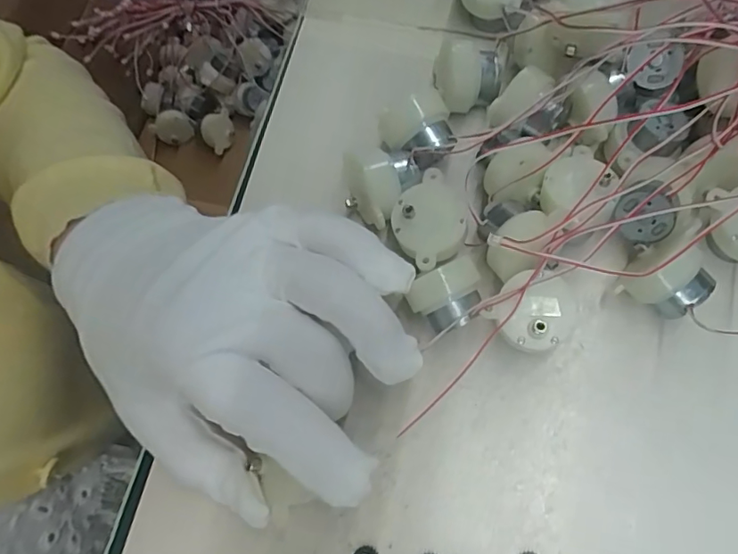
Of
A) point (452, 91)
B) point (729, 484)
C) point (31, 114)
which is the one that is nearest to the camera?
point (729, 484)

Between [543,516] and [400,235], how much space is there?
128mm

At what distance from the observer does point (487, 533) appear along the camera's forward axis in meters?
0.200

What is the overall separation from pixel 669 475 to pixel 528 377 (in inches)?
2.69

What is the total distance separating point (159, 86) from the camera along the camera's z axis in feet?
1.860

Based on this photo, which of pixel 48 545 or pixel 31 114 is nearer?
pixel 48 545

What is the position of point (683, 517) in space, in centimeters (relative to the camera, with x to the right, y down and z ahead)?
(12.5, 9.5, 18.7)

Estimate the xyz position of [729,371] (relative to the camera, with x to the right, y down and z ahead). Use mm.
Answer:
(155, 41, 202)

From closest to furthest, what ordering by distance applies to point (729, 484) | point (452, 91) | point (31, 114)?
point (729, 484) < point (452, 91) < point (31, 114)

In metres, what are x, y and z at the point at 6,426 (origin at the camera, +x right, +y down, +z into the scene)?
(-0.142, 0.061, 0.234)

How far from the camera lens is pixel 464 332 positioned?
8.85 inches

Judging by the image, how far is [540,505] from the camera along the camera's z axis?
7.87 inches

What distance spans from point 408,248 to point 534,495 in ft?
0.372

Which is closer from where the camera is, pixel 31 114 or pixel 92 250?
pixel 92 250

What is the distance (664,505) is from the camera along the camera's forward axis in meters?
0.190

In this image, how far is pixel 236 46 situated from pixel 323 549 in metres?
0.462

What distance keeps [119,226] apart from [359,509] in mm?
152

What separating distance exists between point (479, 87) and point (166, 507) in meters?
0.225

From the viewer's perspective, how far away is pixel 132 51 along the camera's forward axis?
50.8cm

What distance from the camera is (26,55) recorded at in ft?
1.104

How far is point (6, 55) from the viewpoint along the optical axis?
0.326 meters

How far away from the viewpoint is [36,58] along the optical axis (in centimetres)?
34.2
